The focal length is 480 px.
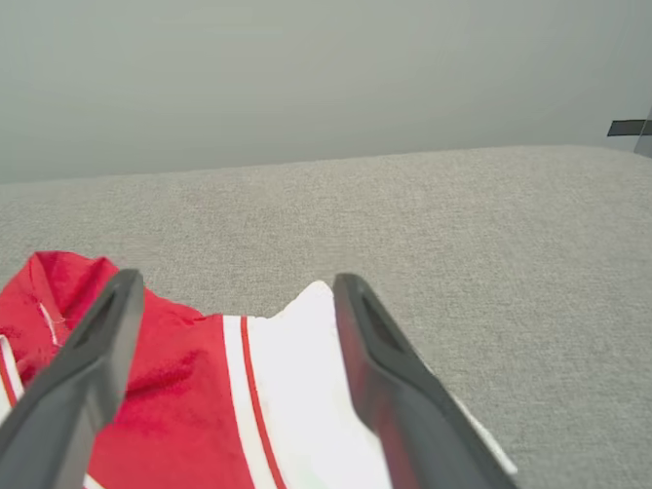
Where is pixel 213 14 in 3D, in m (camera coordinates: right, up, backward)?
(-0.125, 0.263, -0.524)

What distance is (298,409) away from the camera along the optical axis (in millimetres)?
230

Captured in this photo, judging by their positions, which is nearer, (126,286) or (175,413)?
(126,286)

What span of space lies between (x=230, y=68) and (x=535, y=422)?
487 millimetres

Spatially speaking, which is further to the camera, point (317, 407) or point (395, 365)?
point (317, 407)

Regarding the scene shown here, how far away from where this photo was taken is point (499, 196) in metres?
0.39

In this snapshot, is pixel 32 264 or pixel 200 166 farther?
pixel 200 166

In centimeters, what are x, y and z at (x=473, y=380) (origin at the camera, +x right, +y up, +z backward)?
(7.1, -6.7, -25.5)

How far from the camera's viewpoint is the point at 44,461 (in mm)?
58

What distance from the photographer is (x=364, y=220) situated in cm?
35.9

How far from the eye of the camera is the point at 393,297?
0.30 metres

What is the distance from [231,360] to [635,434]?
0.18 meters

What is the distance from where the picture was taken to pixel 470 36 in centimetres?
55.3

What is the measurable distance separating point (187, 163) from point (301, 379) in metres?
0.48

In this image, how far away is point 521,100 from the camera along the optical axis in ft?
1.98

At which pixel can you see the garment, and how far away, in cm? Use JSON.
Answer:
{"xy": [191, 397], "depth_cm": 22.9}

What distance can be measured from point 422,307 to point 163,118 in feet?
1.52

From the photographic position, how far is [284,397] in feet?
0.77
